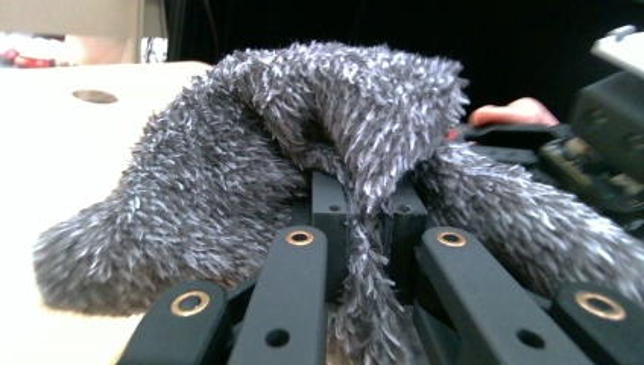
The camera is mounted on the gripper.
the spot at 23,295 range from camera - 18.2 centimeters
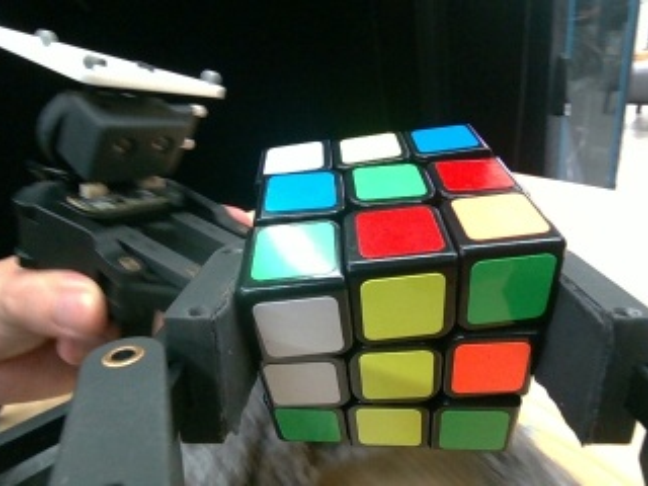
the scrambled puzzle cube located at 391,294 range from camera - 7.6 centimeters
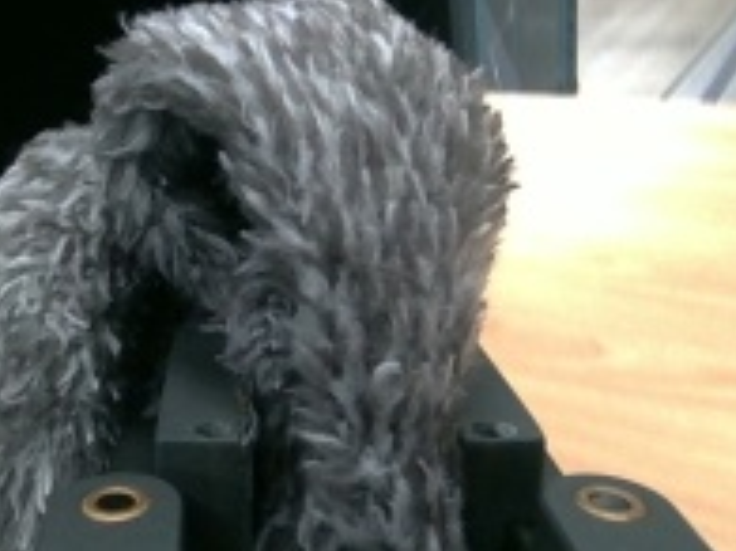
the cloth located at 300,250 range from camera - 7.8 centimeters
